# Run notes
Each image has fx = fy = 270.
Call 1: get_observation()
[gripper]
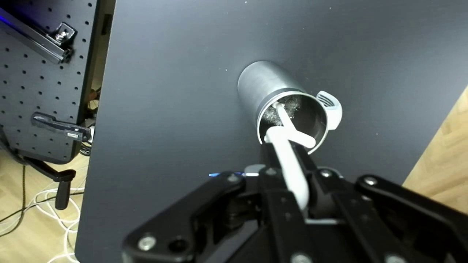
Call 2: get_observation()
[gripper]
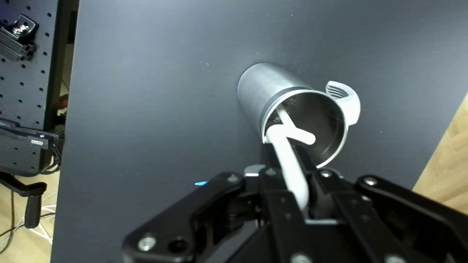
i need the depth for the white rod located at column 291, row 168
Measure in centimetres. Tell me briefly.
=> Roughly 13.9 cm.
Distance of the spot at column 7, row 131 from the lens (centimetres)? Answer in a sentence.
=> It's roughly 44.8 cm from the lens.
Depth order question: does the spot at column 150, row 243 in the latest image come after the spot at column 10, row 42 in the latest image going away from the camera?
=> No.
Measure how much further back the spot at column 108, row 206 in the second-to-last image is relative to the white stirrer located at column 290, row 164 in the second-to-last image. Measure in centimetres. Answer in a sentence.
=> That's about 46.8 cm.
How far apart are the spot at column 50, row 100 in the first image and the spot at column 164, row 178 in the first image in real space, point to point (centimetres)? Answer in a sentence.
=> I get 26.6 cm.
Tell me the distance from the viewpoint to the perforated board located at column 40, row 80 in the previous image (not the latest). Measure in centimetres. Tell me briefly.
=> Around 49.2 cm.
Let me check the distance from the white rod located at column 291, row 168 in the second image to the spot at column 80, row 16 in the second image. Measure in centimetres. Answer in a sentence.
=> It's about 43.9 cm.
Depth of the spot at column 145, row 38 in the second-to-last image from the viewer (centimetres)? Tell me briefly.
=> Depth: 48.0 cm.
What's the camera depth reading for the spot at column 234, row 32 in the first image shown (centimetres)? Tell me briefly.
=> Looks like 48.5 cm.
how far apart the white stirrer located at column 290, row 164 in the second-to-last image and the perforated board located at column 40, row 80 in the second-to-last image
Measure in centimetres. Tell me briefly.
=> About 53.3 cm, straight-line.
